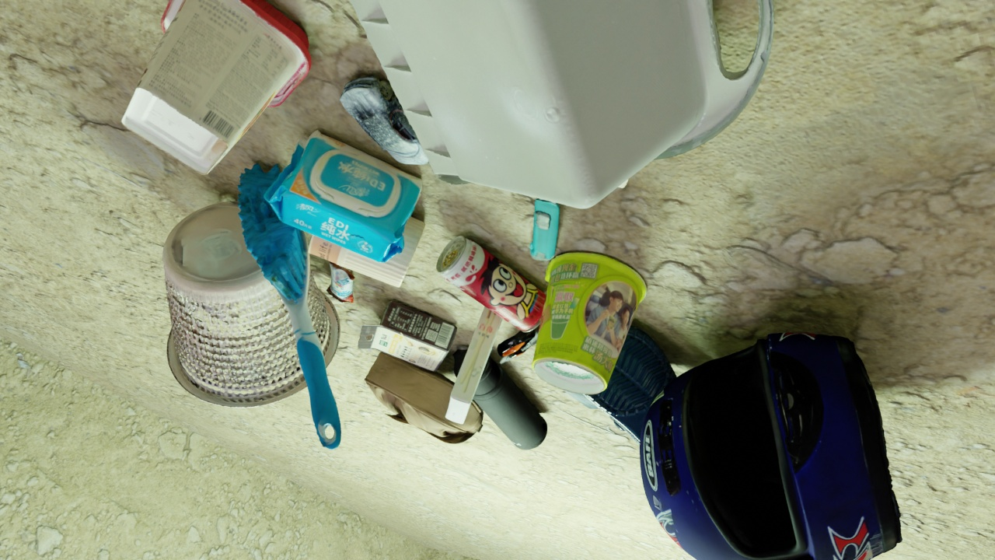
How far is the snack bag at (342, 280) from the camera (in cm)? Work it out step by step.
Edges: (340, 266), (341, 301)
True size across the line of sight ~ 4.8 cm
Size in pixels = sqrt((341 - 340)**2 + (301 - 266)**2) = 35 px
Focal length ~ 710 px
Distance from the camera = focal length * true size / size in pixels = 710 * 4.8 / 35 = 97.4 cm
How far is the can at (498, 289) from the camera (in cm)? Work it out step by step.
Edges: (443, 248), (542, 316)
True size across the line of sight ~ 13.7 cm
Size in pixels = sqrt((542 - 443)**2 + (316 - 248)**2) = 120 px
Distance from the camera = focal length * true size / size in pixels = 710 * 13.7 / 120 = 81.1 cm
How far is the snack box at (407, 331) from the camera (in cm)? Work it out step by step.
Edges: (362, 326), (448, 353)
True size across the line of sight ~ 13.2 cm
Size in pixels = sqrt((448 - 362)**2 + (353 - 326)**2) = 90 px
Distance from the camera = focal length * true size / size in pixels = 710 * 13.2 / 90 = 104.1 cm
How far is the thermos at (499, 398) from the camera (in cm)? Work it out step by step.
Edges: (458, 348), (539, 444)
True size across the line of sight ~ 20.1 cm
Size in pixels = sqrt((539 - 458)**2 + (444 - 348)**2) = 126 px
Distance from the camera = focal length * true size / size in pixels = 710 * 20.1 / 126 = 113.3 cm
